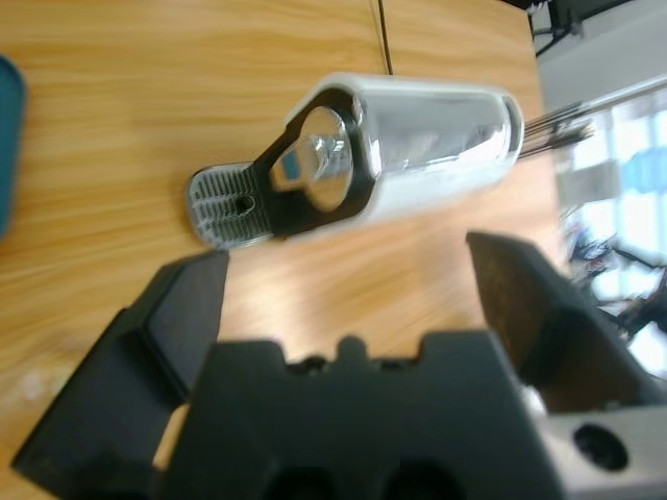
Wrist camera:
### How far does the spot at pixel (526,108) lie from the point of view of this shot in cm? Reply in plain English.
Around 77.6 cm.

### How far does the spot at pixel (39,434) lie from the point of view of this shot in cm? Reply in plain English.
Around 5.2 cm.

### How far does the spot at pixel (440,307) lie from the point of view of this shot in cm? Reply in plain English.
Around 57.0 cm.

### How far does the spot at pixel (85,286) lie from the point of view of this shot in cm? Reply in plain English.
Around 27.2 cm.

### How far does the spot at pixel (503,467) lie from the point of view of this shot in cm? Reply in plain English.
Around 3.9 cm.

### How far does the spot at pixel (275,91) lie from the point of view of this shot in cm? Reply in plain English.
Around 38.2 cm.

### From the camera, how far is the spot at pixel (428,115) in cm? Reply in plain English.
Around 21.0 cm.

### Length of the straight line joining the spot at pixel (526,108) and the spot at pixel (275,91) in cm? Reply in plain English.
Estimated: 70.2 cm.

